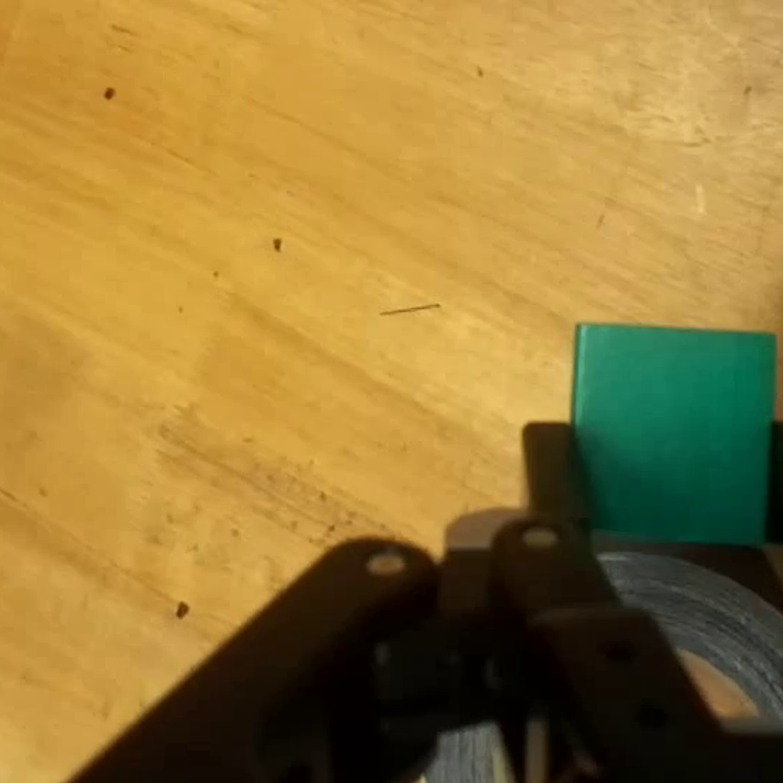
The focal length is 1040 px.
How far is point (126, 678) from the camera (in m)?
0.408
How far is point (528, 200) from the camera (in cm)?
34.5
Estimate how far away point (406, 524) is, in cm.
36.5
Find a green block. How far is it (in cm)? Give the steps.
Pixel: (668, 385)
Edge pixels: (665, 541), (676, 330)
Span in the image = √((676 − 665)² + (541 − 330)²) = 211 px
Physical span ≈ 3.4 cm
Distance from the camera = focal length × physical span / span in the image = 1040 × 3.4 / 211 = 16.8 cm
